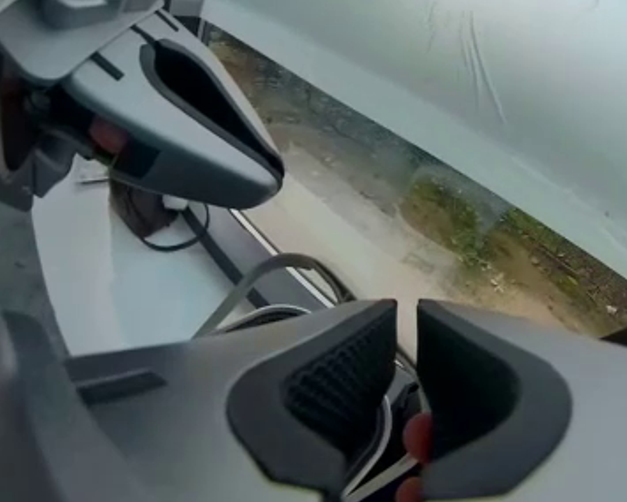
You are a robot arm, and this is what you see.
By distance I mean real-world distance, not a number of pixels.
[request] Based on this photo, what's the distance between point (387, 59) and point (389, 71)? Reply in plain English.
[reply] Just about 0.013 m.
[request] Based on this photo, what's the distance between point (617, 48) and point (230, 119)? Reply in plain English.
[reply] Just about 0.274 m.
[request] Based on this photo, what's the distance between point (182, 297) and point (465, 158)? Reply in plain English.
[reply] Just about 0.488 m.
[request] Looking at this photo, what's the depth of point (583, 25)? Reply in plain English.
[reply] It's 0.077 m away.
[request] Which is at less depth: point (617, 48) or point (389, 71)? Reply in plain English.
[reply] The nearer one is point (617, 48).
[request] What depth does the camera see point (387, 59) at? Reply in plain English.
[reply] 0.205 m or so.
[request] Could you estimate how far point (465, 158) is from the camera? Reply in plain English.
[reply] Depth: 0.201 m.
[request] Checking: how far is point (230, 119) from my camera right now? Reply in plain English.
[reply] Close to 0.140 m.
